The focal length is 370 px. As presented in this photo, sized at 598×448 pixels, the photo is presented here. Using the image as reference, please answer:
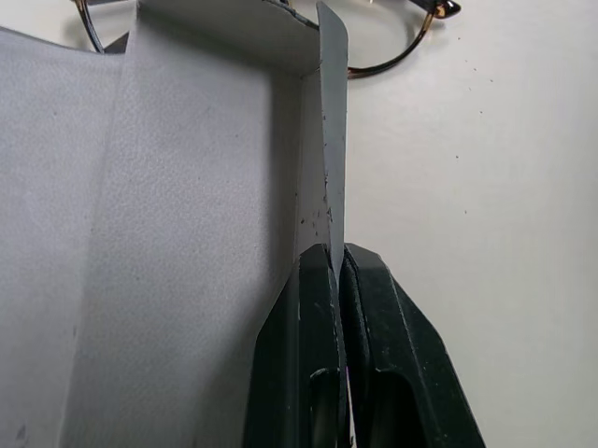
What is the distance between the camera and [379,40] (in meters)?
0.130

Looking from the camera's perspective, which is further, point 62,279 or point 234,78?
point 234,78

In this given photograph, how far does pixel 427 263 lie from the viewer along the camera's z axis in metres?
0.111

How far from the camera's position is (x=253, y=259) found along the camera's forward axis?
104mm

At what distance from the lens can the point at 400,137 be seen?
124 millimetres

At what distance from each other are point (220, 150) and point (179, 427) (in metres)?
0.075

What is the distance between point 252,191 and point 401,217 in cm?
4.6

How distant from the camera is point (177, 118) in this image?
0.367 feet

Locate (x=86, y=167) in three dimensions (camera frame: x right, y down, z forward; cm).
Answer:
(-5.8, -1.6, 10.1)

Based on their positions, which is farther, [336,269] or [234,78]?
[234,78]

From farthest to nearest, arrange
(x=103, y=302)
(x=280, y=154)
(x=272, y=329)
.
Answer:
(x=280, y=154) → (x=103, y=302) → (x=272, y=329)

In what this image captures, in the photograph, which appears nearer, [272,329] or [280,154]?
[272,329]

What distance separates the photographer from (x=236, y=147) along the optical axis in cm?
11.5

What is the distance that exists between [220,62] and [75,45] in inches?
1.74

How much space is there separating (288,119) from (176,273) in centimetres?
6.2

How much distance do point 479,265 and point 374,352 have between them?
0.227ft

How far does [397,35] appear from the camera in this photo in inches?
5.22

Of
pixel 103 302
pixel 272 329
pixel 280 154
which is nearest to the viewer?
pixel 272 329

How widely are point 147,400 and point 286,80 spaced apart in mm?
105

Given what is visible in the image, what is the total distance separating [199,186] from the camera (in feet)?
0.349

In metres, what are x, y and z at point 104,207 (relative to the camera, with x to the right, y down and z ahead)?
(-0.052, -0.005, 0.098)

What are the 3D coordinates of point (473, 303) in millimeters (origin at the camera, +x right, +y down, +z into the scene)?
(52, 24, 110)

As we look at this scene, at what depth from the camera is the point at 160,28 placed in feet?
0.394
